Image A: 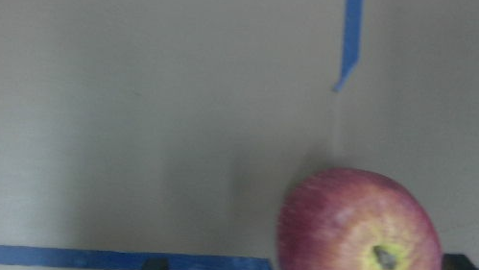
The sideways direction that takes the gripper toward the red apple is right.
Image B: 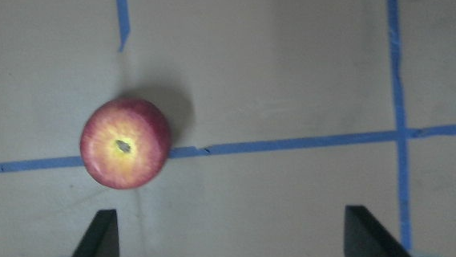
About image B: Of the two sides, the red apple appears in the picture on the left.
